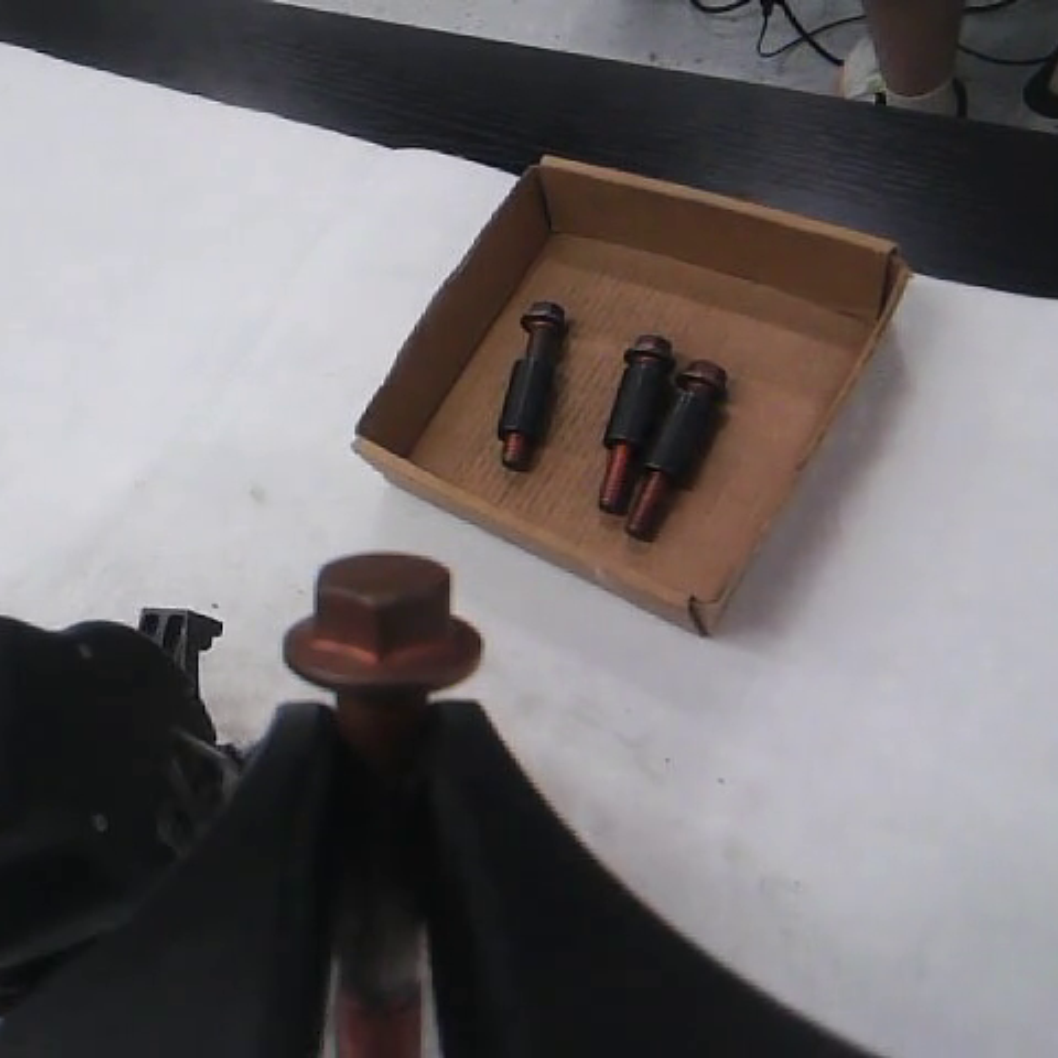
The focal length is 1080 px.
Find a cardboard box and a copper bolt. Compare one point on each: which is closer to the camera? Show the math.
Cardboard box: pixel (746, 452), depth ~ 41.4 cm
Copper bolt: pixel (380, 631), depth ~ 10.3 cm
Compare the depths: 10.3 < 41.4
Closer: copper bolt
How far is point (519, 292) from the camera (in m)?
0.483
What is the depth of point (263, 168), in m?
0.579
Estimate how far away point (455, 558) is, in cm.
44.0
